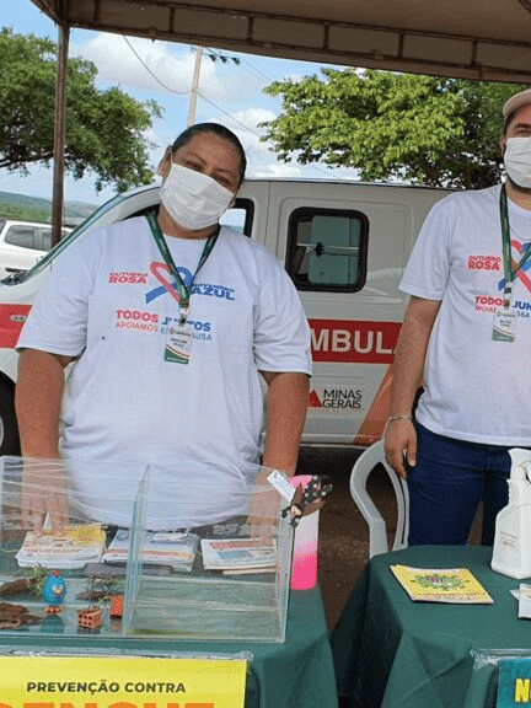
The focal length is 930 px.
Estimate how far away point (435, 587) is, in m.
2.166
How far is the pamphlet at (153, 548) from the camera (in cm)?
188.2
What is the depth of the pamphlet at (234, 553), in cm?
189.8
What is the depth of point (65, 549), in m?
1.865
